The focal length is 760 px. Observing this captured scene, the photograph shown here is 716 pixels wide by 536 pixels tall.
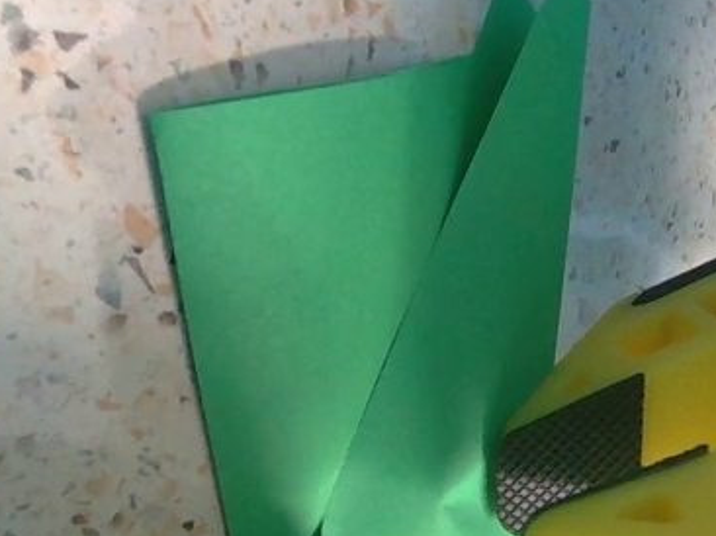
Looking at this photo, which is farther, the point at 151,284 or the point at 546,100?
the point at 546,100

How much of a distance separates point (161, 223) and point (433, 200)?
39 mm

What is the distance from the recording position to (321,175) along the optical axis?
8.6cm

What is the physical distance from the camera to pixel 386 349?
9.6cm

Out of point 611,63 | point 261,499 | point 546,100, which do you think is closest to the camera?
point 261,499

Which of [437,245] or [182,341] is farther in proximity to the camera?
[437,245]

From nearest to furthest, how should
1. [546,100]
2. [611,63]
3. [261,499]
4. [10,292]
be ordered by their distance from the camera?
[10,292]
[261,499]
[546,100]
[611,63]

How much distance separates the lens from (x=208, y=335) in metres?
0.08

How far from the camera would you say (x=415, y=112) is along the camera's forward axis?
0.10 m

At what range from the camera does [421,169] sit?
3.86 inches

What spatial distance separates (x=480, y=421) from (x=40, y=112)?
0.230 ft

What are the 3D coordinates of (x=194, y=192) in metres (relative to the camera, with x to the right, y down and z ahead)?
(-0.016, -0.007, 0.075)

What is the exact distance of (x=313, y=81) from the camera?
0.09 metres

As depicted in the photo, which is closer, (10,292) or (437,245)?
(10,292)

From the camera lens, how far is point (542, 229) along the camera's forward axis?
11.6 cm

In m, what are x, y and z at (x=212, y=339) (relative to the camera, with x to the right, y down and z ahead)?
(-0.015, 0.007, 0.078)

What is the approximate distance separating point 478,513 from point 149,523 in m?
0.05

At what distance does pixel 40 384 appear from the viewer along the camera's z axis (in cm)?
6.6

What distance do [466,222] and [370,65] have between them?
0.080ft

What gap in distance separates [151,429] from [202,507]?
12 mm

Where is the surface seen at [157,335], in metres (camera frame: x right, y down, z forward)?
(-0.020, 0.007, 0.075)

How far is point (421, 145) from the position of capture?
0.10 m
